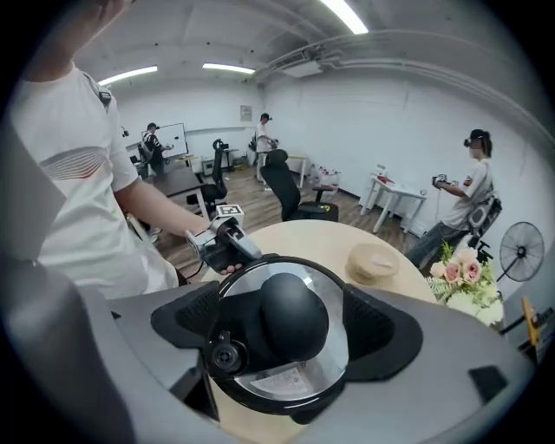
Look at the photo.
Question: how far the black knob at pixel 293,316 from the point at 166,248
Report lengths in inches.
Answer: 78.5

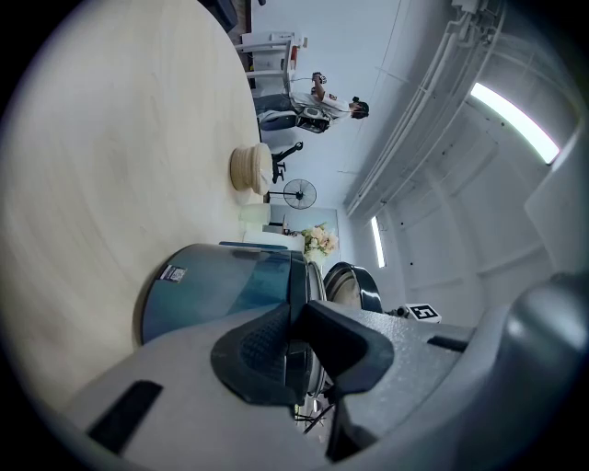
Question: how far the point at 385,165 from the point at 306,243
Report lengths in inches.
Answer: 122.5

